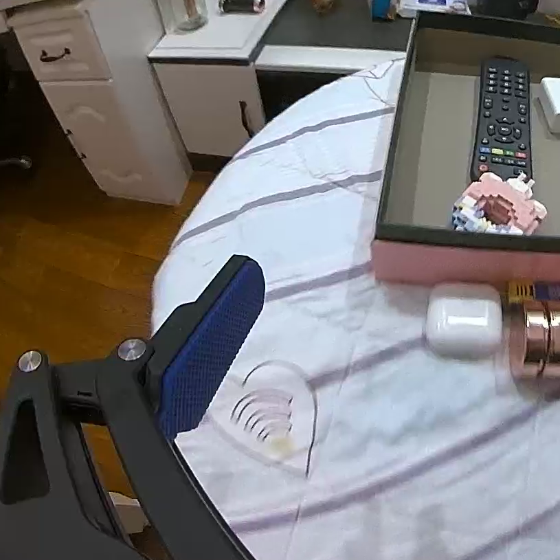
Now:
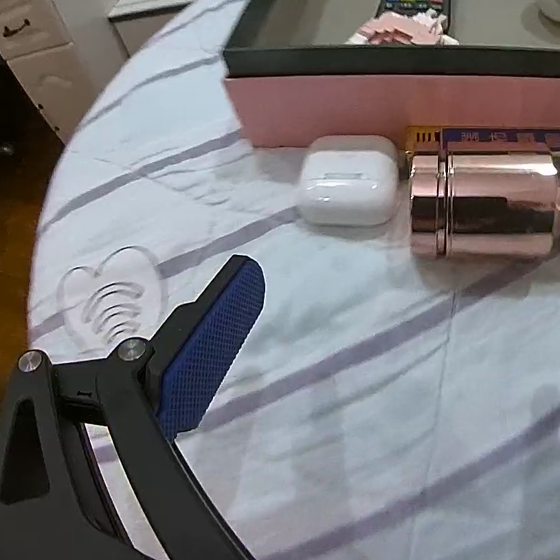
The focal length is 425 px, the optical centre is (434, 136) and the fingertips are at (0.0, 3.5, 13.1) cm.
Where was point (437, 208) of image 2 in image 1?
[542, 350]
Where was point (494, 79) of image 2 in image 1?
out of view
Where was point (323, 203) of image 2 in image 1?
[450, 340]
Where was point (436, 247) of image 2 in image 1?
[536, 372]
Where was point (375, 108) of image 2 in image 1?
[488, 269]
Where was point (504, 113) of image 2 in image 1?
out of view
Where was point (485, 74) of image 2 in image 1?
out of view
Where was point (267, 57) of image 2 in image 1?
[410, 231]
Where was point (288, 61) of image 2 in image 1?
[426, 236]
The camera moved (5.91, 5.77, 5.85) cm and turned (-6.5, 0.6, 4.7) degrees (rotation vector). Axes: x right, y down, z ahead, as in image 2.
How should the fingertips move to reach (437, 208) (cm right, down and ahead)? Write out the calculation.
Match in image 1: (542, 350)
Lens distortion: too large to triangulate
Depth ≈ 14.3 cm
Right of the camera = (x - centre x) × depth / focal length = (437 - 434) × 14.3 / 425 = 0.1 cm
Down from the camera = (y - centre y) × depth / focal length = (208 - 136) × 14.3 / 425 = 2.4 cm
Offset = (right, down, depth) - fingertips = (0.1, 2.4, 14.3) - (0.0, 3.5, 13.1) = (0.1, -1.1, 1.2) cm
Would the fingertips close on that exact spot? maybe
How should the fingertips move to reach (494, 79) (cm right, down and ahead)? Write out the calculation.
Match in image 1: out of view, so can't triangulate
Depth ≈ 17.0 cm
Right of the camera = (x - centre x) × depth / focal length = (494 - 434) × 17.0 / 425 = 2.4 cm
Down from the camera = (y - centre y) × depth / focal length = (79 - 136) × 17.0 / 425 = -2.3 cm
Offset = (right, down, depth) - fingertips = (2.4, -2.3, 17.0) - (0.0, 3.5, 13.1) = (2.4, -5.8, 3.9) cm
Would the fingertips close on that exact spot? no
